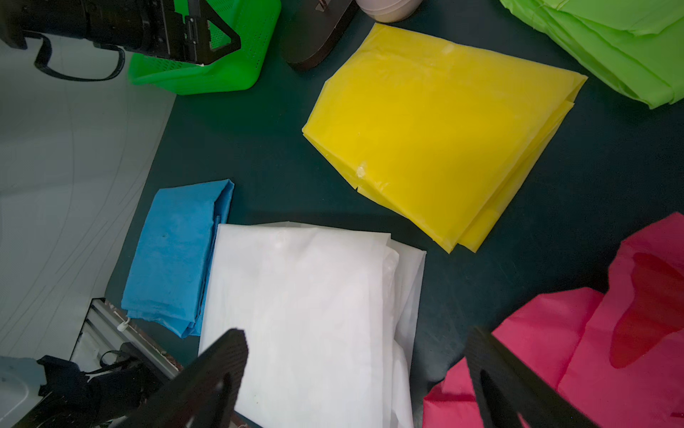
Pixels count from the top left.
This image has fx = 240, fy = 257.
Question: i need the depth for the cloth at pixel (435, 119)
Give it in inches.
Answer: Approx. 10.5in

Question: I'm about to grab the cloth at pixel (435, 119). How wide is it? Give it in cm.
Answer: Approx. 26.9cm

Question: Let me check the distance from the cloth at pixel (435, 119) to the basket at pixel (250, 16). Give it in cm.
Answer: Approx. 39.0cm

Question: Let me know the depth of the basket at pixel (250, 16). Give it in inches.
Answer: Approx. 16.9in

